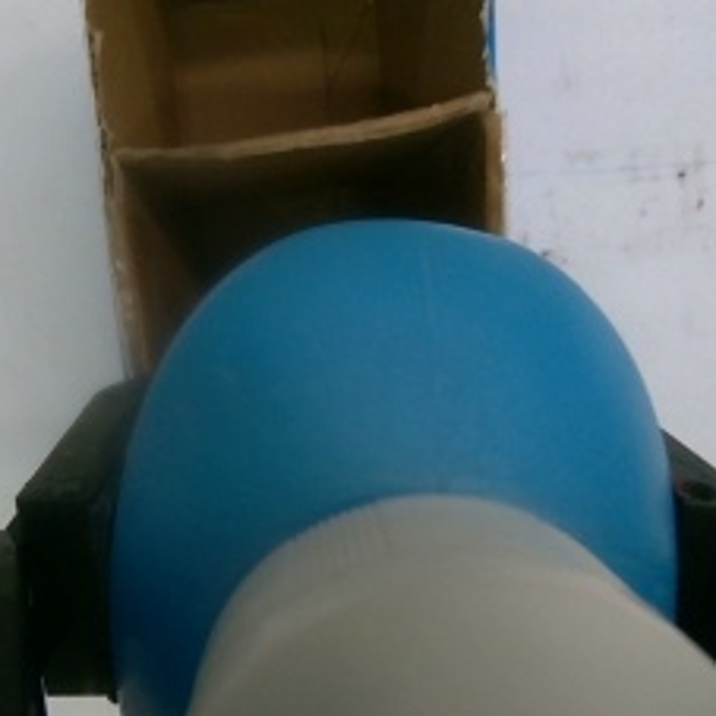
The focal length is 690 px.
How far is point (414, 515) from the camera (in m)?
0.063
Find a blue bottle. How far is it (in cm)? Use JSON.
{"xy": [389, 411], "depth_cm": 7.0}
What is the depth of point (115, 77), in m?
0.187
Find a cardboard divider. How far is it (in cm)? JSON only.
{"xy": [310, 140], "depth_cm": 17.4}
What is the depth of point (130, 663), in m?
0.074
